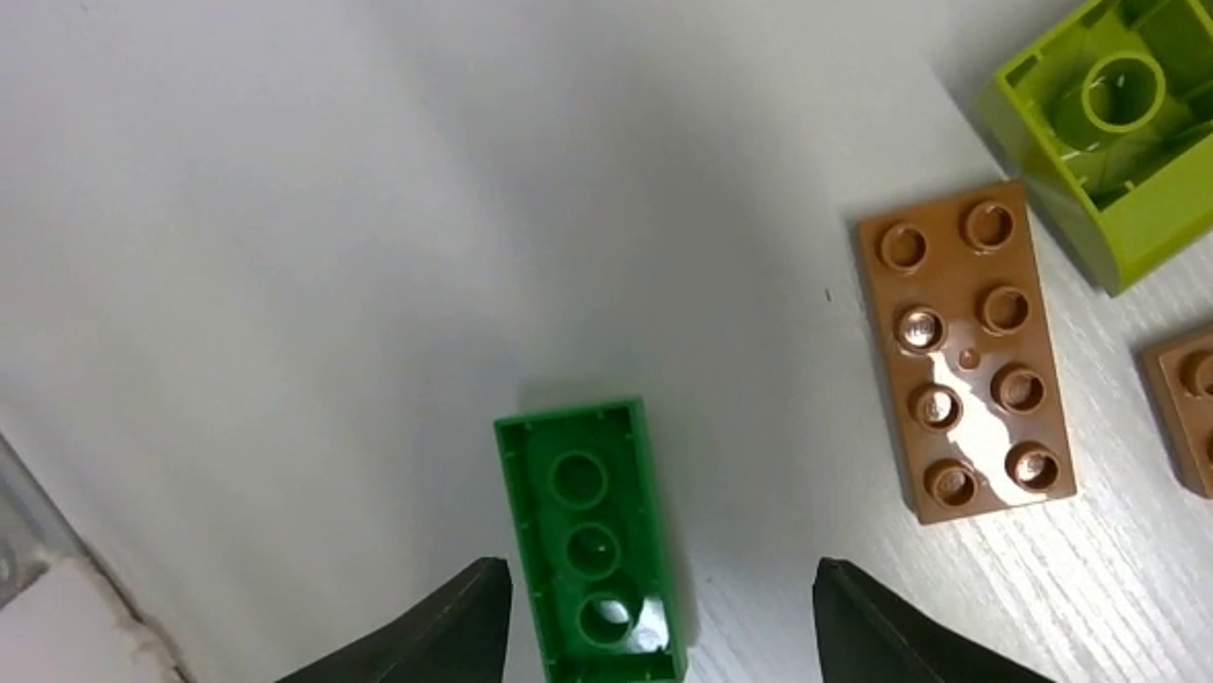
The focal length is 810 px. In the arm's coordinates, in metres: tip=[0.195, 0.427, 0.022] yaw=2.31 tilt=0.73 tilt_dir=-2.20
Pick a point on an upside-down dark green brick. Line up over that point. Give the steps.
Upside-down dark green brick: at (593, 545)
Spot straight below the gripper: (688, 534)
Error right in the picture ~ -0.020 m
Error up in the picture ~ -0.002 m
Picture right, in the arm's axes = (cos(yaw), sin(yaw)) = (cos(2.31), sin(2.31)) = (-0.674, 0.739)
Picture up, in the arm's axes = (-sin(yaw), cos(yaw)) = (-0.739, -0.674)
Move = error right * picture right + error up * picture up = -0.020 * (-0.674, 0.739) + (-0.002) * (-0.739, -0.674) = (0.015, -0.013) m
Goal = tip + move = (0.195, 0.427) + (0.015, -0.013) = (0.210, 0.414) m
Distance to move = sqrt(0.015**2 + (-0.013)**2) = 0.01985 m
Already lined up (within 0.02 m)? 0.01985 < 0.02, so yes
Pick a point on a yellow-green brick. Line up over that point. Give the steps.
Yellow-green brick: at (1135, 112)
Spot straight below the gripper: (688, 534)
Error right in the picture ~ 0.081 m
Error up in the picture ~ 0.082 m
Picture right, in the arm's axes = (cos(yaw), sin(yaw)) = (cos(2.31), sin(2.31)) = (-0.674, 0.739)
Picture up, in the arm's axes = (-sin(yaw), cos(yaw)) = (-0.739, -0.674)
Move = error right * picture right + error up * picture up = 0.081 * (-0.674, 0.739) + 0.082 * (-0.739, -0.674) = (-0.115, 0.005) m
Goal = tip + move = (0.195, 0.427) + (-0.115, 0.005) = (0.080, 0.432) m
Distance to move = sqrt((-0.115)**2 + 0.005**2) = 0.115 m
Already lined up (within 0.02 m)? 0.115 >= 0.02, so no
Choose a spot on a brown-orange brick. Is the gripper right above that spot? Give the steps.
Brown-orange brick: at (968, 353)
Spot straight below the gripper: (688, 534)
Error right in the picture ~ 0.057 m
Error up in the picture ~ 0.040 m
Picture right, in the arm's axes = (cos(yaw), sin(yaw)) = (cos(2.31), sin(2.31)) = (-0.674, 0.739)
Picture up, in the arm's axes = (-sin(yaw), cos(yaw)) = (-0.739, -0.674)
Move = error right * picture right + error up * picture up = 0.057 * (-0.674, 0.739) + 0.040 * (-0.739, -0.674) = (-0.068, 0.015) m
Goal = tip + move = (0.195, 0.427) + (-0.068, 0.015) = (0.127, 0.442) m
Distance to move = sqrt((-0.068)**2 + 0.015**2) = 0.070 m
Lined up (within 0.02 m)? 0.070 >= 0.02, so no
